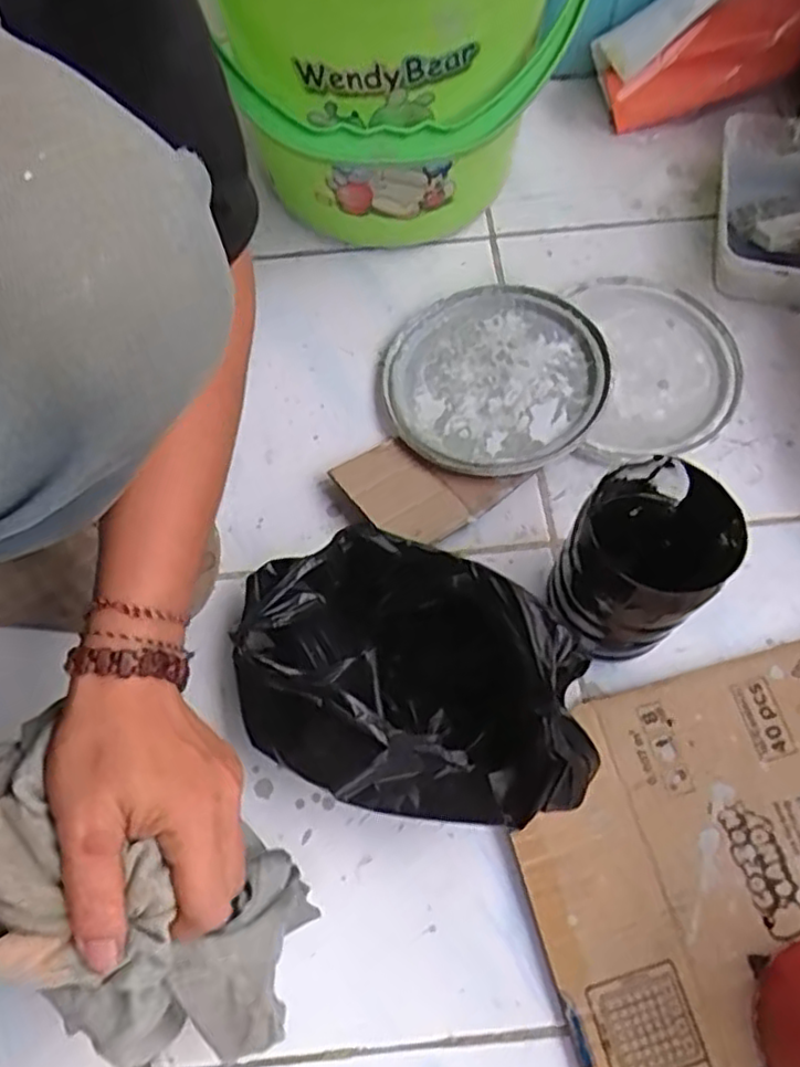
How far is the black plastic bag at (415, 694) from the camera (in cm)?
43.5
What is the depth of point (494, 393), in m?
0.570
